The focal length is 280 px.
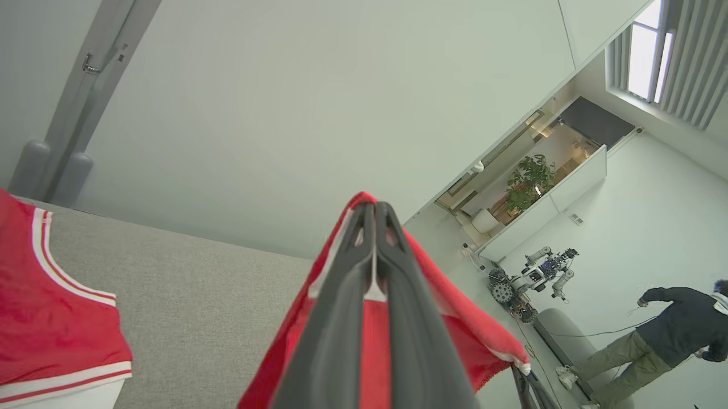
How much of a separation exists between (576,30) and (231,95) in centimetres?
91.2

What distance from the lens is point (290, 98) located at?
23.83 inches

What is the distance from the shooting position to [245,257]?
1.593 feet

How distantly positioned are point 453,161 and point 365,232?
2.921ft

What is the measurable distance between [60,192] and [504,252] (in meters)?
3.692

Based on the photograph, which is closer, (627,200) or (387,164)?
(387,164)

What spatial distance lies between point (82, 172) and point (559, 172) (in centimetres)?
441.7

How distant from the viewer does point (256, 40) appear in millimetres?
510

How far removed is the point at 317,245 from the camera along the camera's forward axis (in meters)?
0.976

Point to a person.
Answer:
[670,335]

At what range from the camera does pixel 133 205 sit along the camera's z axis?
642mm

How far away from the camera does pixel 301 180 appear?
76.5 cm

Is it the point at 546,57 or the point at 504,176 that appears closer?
the point at 546,57

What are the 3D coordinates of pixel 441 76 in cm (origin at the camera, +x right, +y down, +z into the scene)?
(19.4, -30.1, 69.5)

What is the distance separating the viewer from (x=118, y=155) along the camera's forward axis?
56.0 centimetres

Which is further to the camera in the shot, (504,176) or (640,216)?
(504,176)

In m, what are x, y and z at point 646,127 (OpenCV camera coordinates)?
(3.073, -0.755, 2.880)

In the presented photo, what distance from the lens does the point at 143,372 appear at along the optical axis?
266 millimetres
